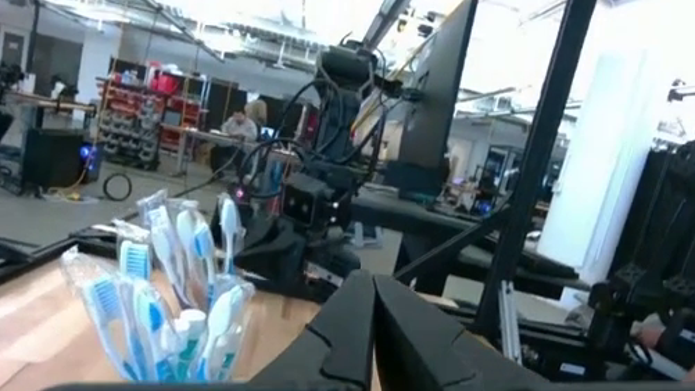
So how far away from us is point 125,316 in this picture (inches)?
10.5 inches.
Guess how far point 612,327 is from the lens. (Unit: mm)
874 millimetres.
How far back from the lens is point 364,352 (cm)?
6.6 centimetres.
